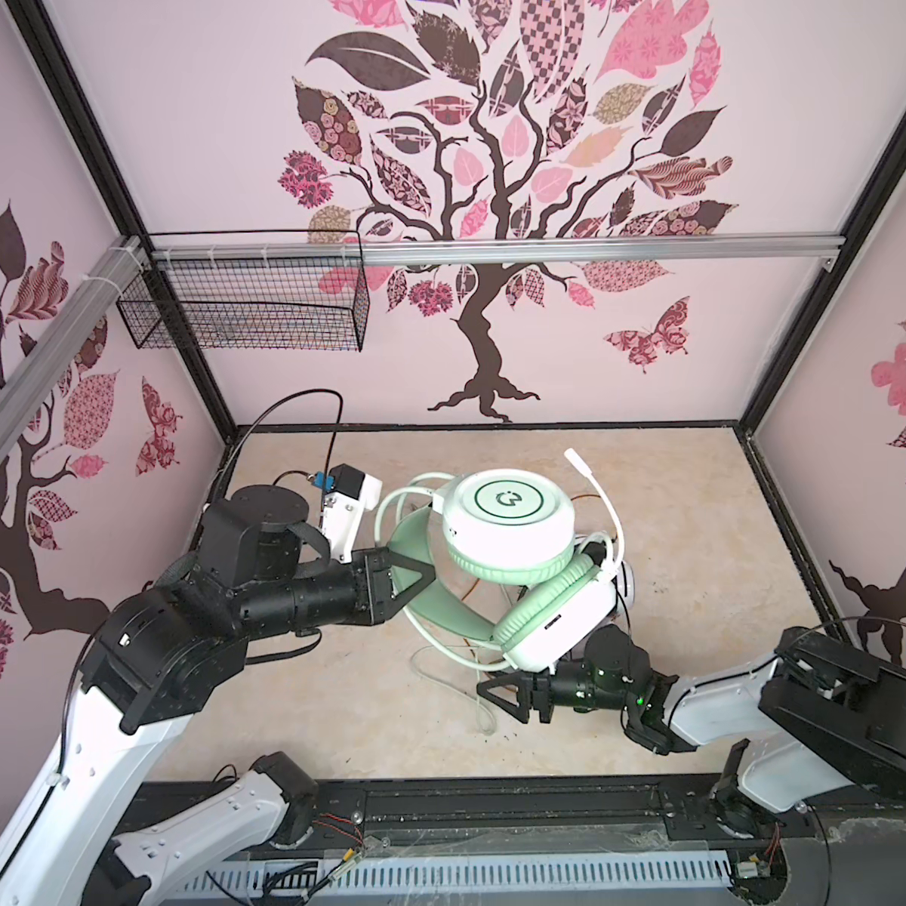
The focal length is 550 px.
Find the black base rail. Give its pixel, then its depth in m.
(550, 817), 0.770 m
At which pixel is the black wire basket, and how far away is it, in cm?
(325, 307), 82.5 cm
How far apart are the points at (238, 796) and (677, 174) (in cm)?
105.1
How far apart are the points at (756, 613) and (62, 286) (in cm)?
119.4
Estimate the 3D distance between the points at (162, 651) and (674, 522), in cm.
93.6
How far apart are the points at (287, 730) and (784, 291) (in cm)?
117.2
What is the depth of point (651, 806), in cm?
75.5
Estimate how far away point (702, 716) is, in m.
0.60
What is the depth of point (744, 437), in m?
1.26
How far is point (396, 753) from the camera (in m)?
0.81
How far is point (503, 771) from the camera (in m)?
0.80
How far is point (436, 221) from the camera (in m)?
0.92
